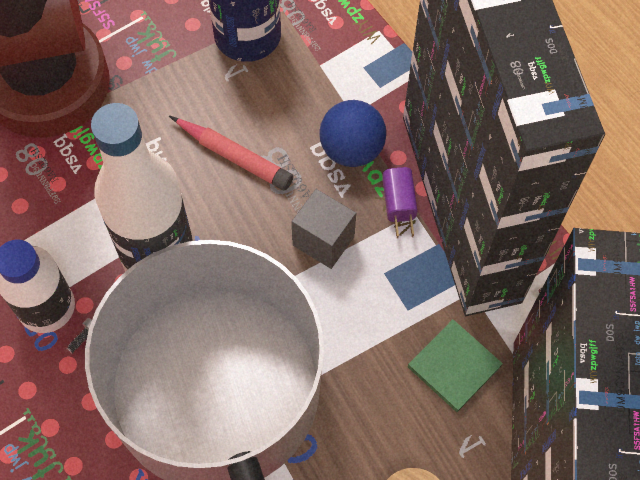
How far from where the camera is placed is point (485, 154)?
0.723 m

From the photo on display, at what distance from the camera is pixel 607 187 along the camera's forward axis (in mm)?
1615

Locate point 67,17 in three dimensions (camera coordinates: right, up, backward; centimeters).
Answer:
(-19.4, 17.1, -84.5)

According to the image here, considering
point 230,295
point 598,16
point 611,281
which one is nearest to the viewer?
point 611,281

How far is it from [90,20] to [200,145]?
16.9 centimetres

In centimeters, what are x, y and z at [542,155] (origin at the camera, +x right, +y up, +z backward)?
(13.1, 5.0, -64.6)

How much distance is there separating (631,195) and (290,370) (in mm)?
898

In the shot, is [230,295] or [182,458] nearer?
[182,458]

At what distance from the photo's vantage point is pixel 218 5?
91.9 cm

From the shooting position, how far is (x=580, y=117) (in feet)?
2.113

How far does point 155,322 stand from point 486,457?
0.928ft

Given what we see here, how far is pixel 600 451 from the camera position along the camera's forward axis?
0.622 m

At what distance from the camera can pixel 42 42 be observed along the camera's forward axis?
33.70 inches

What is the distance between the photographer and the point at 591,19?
173.5cm

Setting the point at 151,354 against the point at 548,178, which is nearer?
the point at 548,178

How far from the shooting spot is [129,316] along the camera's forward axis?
85.4cm

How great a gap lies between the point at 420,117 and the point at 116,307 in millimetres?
288
